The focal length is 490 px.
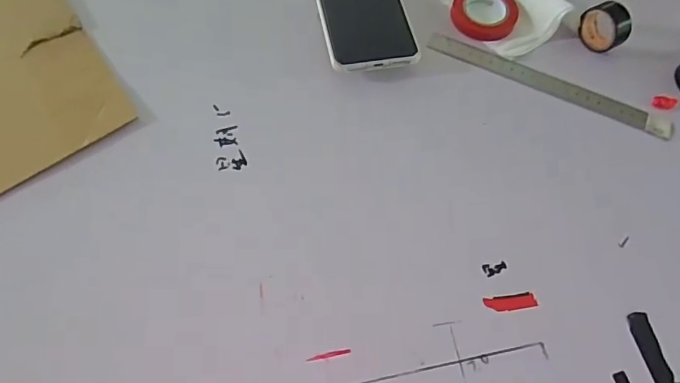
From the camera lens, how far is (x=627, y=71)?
463 mm

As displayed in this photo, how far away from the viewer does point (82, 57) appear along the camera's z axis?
435 mm

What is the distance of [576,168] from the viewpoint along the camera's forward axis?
1.355 feet

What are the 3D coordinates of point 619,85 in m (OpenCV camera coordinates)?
(0.255, -0.097, 0.455)

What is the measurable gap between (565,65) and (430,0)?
0.462 ft

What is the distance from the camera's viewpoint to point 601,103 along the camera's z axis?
17.25 inches

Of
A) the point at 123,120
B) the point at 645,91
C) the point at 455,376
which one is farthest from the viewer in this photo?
the point at 645,91

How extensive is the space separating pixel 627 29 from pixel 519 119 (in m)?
0.13

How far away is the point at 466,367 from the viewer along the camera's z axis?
33.9 centimetres

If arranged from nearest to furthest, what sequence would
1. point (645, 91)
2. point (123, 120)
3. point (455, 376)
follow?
1. point (455, 376)
2. point (123, 120)
3. point (645, 91)

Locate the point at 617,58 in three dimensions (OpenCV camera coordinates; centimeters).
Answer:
(25.6, -12.3, 46.1)

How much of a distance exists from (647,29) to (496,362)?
1.169 feet

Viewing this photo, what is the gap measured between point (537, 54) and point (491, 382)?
292 mm

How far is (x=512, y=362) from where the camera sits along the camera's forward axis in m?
0.34

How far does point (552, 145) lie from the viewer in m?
0.42

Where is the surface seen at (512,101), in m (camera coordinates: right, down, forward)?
(0.149, -0.078, 0.429)

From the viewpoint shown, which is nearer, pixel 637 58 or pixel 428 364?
pixel 428 364

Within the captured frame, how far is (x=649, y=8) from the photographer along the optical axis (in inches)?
19.20

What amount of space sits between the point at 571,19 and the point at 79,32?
45.3 cm

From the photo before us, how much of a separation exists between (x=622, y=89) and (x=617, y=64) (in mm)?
25

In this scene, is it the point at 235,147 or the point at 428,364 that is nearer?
the point at 428,364

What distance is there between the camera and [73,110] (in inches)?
16.32
